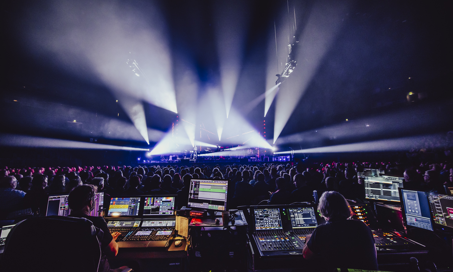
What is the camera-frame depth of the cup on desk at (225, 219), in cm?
213.1
